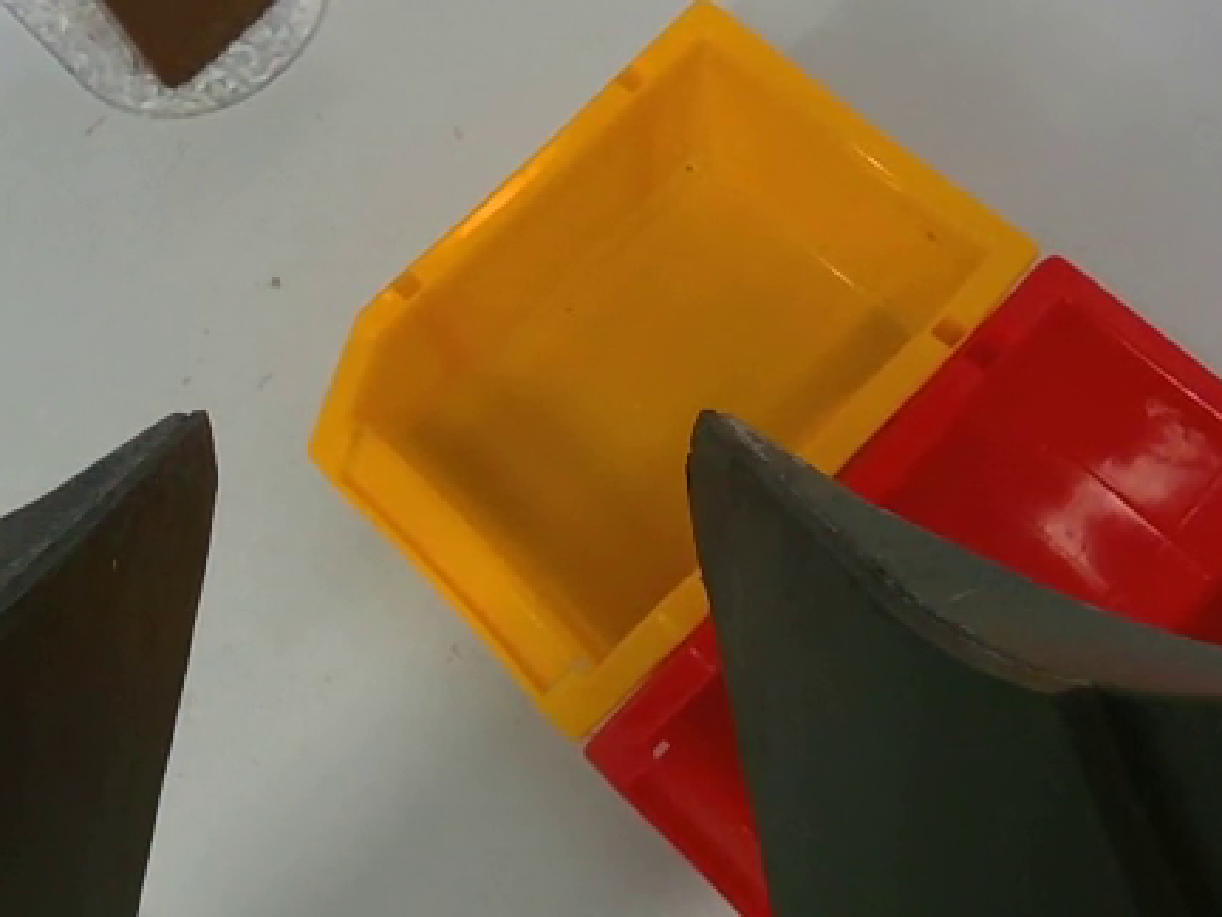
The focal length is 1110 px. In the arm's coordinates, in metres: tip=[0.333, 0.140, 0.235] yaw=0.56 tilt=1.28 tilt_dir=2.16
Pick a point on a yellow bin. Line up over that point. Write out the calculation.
Yellow bin: pixel (717, 241)
Spot straight below the gripper: (531, 607)
Error right in the picture ≈ 0.066 m
Error up in the picture ≈ 0.125 m
Picture right, in the arm's axes = (cos(yaw), sin(yaw)) = (cos(0.56), sin(0.56)) = (0.847, 0.531)
Picture up, in the arm's axes = (-sin(yaw), cos(yaw)) = (-0.531, 0.847)
Move = error right * picture right + error up * picture up = 0.066 * (0.847, 0.531) + 0.125 * (-0.531, 0.847) = (-0.010, 0.141) m
Target = tip + move = (0.333, 0.140) + (-0.010, 0.141) = (0.323, 0.281) m
Distance to move = sqrt((-0.010)^2 + 0.141^2) = 0.141 m
Already lined up (within 0.02 m)? 0.141 >= 0.02, so no
